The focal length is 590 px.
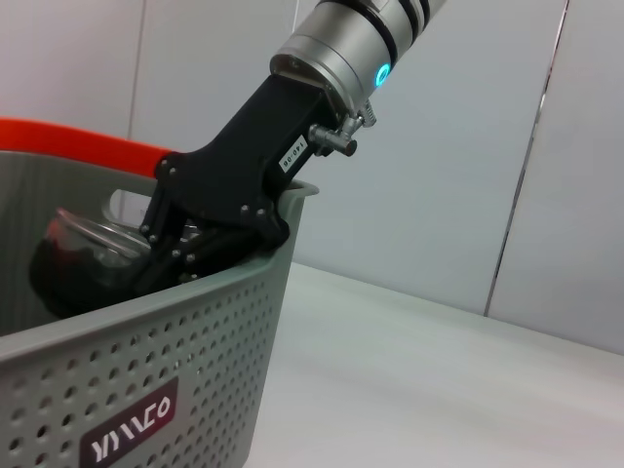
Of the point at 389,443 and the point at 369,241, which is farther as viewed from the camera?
the point at 369,241

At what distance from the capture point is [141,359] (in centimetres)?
23.0

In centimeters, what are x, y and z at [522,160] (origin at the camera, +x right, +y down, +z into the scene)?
(29.9, -10.8, 82.8)

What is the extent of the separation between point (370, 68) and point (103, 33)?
1.975 feet

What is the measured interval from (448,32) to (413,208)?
0.831 ft

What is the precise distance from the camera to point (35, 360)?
0.580 feet

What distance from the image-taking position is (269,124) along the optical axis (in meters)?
0.330

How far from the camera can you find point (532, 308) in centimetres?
84.6

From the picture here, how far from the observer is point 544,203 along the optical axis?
32.47 inches

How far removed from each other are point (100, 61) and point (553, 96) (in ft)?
2.043

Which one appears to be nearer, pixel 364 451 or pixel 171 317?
pixel 171 317

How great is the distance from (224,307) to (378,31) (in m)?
0.184

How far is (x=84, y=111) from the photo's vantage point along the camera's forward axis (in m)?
0.840

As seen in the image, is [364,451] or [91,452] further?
[364,451]

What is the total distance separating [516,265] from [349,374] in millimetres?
389

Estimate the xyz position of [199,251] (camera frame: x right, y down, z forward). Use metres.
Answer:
(-0.056, 0.007, 0.312)

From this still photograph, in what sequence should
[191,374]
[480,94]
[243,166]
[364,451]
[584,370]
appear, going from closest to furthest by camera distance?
[191,374], [243,166], [364,451], [584,370], [480,94]

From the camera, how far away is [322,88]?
0.336m

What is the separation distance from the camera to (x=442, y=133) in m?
0.865

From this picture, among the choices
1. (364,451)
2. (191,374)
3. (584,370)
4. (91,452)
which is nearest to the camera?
(91,452)

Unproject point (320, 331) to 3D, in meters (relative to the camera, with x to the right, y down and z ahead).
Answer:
(0.016, 0.106, 0.669)

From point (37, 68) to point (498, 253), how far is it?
2.184 ft

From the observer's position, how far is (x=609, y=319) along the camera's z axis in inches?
31.92
